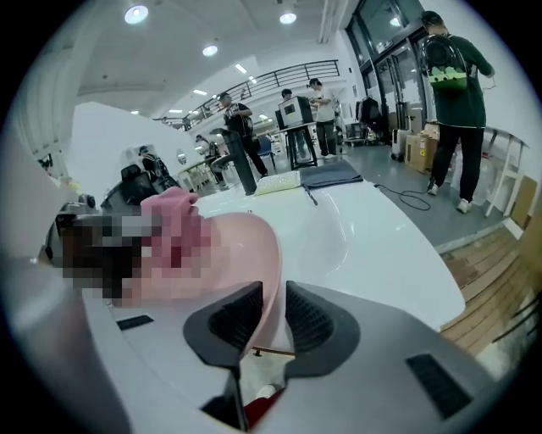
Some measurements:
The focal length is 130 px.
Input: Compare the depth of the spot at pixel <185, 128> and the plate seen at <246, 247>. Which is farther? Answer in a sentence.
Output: It's the spot at pixel <185, 128>.
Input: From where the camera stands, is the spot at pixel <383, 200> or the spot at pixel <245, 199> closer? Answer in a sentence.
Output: The spot at pixel <383, 200> is the nearer one.
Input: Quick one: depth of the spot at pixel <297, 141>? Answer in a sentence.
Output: It's 2.222 m away.
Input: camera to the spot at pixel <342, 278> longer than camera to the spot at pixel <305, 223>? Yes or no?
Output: no
